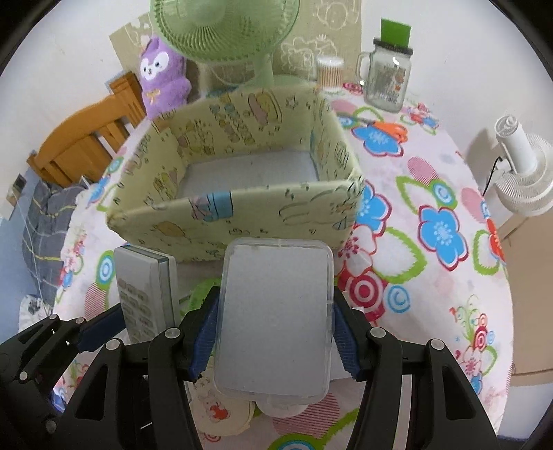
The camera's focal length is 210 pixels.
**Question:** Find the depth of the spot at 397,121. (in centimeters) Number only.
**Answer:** 29.5

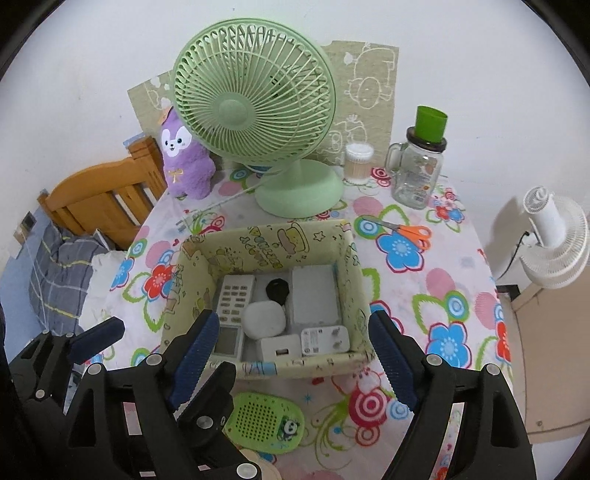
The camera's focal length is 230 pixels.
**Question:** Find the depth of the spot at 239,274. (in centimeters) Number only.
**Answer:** 30.9

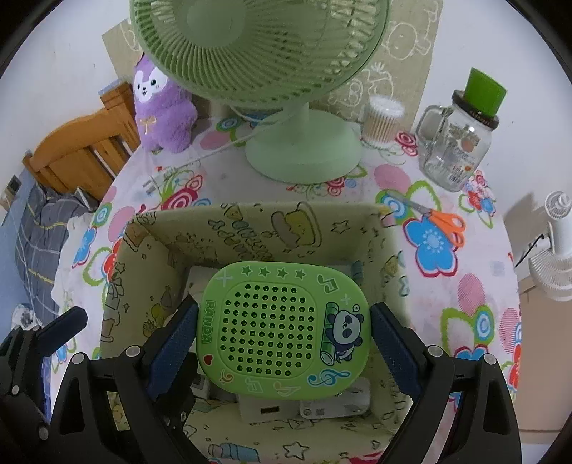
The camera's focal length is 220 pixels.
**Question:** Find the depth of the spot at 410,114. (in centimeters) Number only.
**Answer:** 29.5

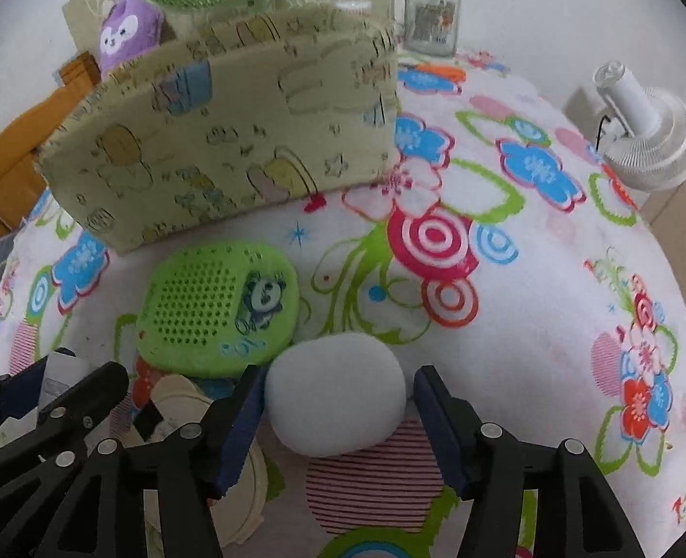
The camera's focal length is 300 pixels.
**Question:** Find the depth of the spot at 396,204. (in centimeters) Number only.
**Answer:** 17.2

